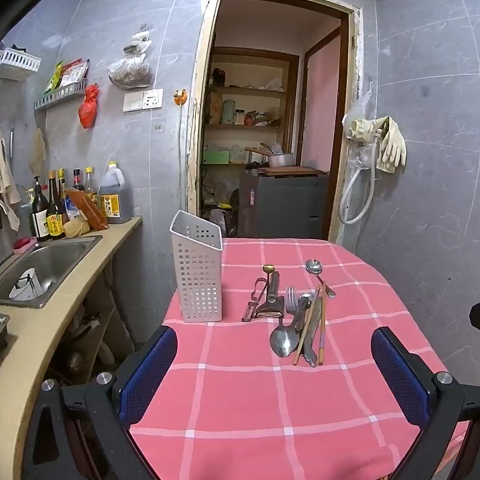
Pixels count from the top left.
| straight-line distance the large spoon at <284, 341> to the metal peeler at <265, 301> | 5.0 inches |
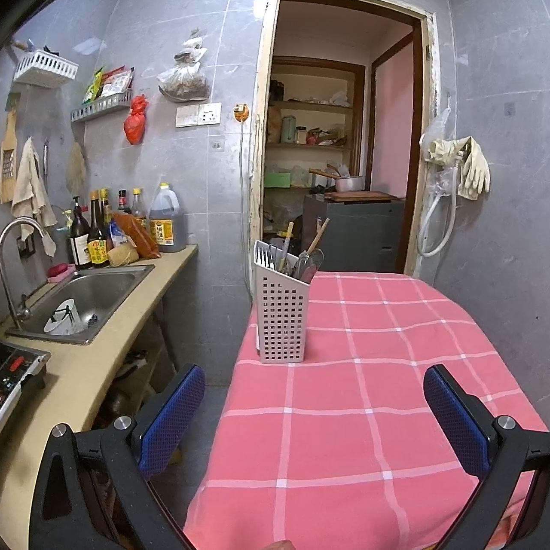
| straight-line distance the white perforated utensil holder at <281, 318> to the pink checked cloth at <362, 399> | 6.3 inches |
